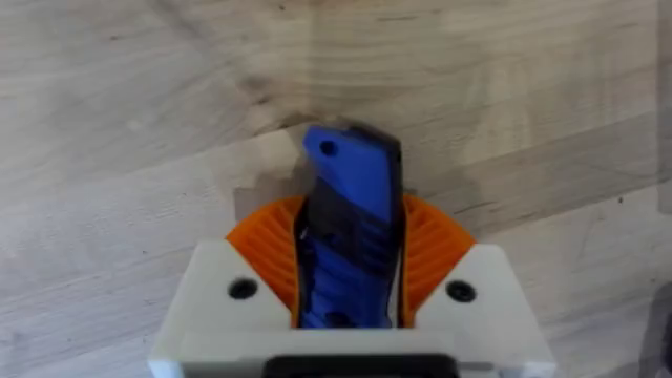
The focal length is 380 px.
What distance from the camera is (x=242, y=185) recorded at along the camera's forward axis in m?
0.197

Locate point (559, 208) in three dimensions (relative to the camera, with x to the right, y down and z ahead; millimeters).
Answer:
(130, 15, 228)

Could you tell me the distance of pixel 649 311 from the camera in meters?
0.271

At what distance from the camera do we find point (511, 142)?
20.8cm

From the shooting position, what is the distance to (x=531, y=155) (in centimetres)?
21.3

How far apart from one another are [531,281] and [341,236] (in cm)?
14.8

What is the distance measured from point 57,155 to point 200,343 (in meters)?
0.138

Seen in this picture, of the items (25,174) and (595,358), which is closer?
(25,174)

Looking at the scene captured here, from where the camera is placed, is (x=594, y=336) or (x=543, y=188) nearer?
(x=543, y=188)

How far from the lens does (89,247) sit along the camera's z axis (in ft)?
0.653

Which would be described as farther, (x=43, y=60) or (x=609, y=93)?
(x=609, y=93)

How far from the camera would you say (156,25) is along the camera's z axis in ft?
0.543

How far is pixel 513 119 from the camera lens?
8.00 inches

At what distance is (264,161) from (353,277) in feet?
0.239

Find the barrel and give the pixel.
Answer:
[352,200]

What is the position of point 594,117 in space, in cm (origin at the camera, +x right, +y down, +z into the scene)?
(13.9, -3.6, 20.9)

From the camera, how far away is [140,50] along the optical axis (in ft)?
0.552
